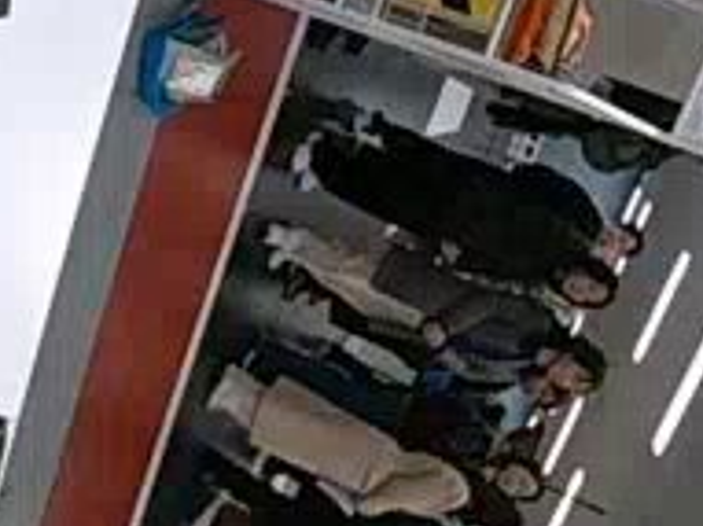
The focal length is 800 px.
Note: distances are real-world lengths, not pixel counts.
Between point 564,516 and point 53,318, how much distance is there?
6.043 meters

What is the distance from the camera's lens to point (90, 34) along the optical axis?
1.551 feet

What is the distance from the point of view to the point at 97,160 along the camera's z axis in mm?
2102

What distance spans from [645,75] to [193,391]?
99.37 inches

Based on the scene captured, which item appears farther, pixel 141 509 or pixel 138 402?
pixel 141 509

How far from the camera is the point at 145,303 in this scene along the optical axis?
2839 mm

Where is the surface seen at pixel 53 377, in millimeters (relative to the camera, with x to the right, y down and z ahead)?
(-905, 345, 2404)

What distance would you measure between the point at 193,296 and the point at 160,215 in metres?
0.661

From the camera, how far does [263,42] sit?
2.865 metres

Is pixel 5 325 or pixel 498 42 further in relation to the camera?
pixel 498 42

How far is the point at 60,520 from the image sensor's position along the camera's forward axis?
9.561ft

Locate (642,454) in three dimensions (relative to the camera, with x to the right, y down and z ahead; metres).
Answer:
(2.400, 1.578, 6.763)

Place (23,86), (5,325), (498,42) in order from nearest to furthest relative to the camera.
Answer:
(23,86) → (5,325) → (498,42)

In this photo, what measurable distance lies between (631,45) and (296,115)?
1788 mm

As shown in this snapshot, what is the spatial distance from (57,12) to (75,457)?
2.638 meters

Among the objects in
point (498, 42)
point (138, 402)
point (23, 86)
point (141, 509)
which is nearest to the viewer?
point (23, 86)

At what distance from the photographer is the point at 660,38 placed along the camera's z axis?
1.934 meters

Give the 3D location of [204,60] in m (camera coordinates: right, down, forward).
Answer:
(-0.401, -0.551, 2.126)

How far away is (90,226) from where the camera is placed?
87.24 inches

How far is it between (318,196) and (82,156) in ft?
12.409

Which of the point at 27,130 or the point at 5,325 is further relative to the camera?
the point at 5,325

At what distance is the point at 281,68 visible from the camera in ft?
10.214

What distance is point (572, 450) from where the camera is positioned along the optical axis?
7.774m
